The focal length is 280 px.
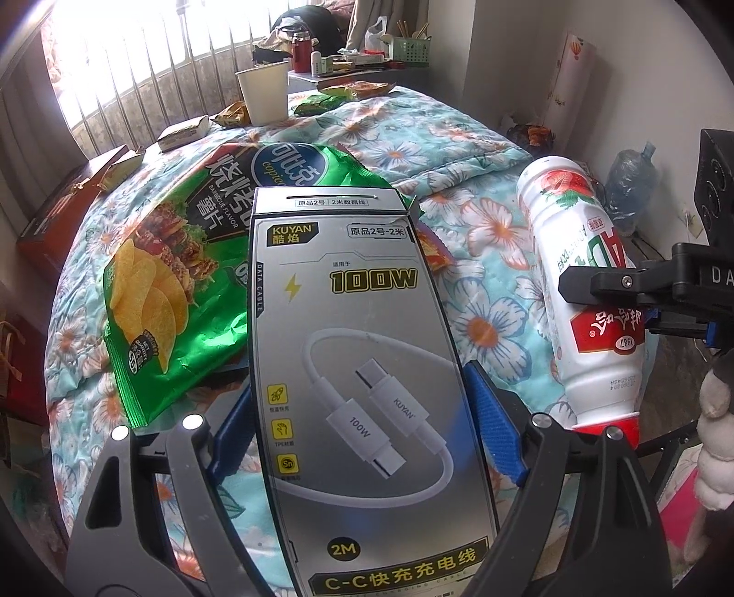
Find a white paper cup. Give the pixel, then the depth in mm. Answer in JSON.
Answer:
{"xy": [263, 94], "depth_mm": 275}

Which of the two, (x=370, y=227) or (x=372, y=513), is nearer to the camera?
(x=372, y=513)

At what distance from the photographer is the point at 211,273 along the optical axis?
15.2 cm

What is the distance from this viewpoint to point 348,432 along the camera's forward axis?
8.5 centimetres

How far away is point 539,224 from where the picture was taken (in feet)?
0.501

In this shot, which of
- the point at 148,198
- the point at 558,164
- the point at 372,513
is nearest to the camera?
the point at 372,513

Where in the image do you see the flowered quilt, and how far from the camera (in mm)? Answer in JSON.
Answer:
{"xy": [486, 322], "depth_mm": 164}

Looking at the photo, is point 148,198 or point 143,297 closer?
point 143,297

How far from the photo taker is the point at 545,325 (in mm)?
161

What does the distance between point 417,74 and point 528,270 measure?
3.951ft

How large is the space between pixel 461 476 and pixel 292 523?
2.32 inches

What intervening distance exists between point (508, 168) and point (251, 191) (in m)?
0.259

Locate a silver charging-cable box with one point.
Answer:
[353,349]

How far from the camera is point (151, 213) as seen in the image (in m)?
0.151

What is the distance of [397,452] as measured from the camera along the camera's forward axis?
0.083 m

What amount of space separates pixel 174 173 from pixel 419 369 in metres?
0.330

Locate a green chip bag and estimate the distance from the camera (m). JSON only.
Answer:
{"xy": [175, 257], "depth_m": 0.146}

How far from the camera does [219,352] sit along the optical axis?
0.134 m

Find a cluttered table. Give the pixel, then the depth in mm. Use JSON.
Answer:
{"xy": [358, 60], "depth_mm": 868}

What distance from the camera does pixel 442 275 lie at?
183mm

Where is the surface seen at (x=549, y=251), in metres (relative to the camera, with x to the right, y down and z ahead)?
(0.106, -0.024, 0.140)

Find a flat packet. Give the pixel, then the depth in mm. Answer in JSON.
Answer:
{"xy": [184, 133], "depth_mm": 294}

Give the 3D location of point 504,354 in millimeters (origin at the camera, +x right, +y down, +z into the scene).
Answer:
(81, 37, 151)
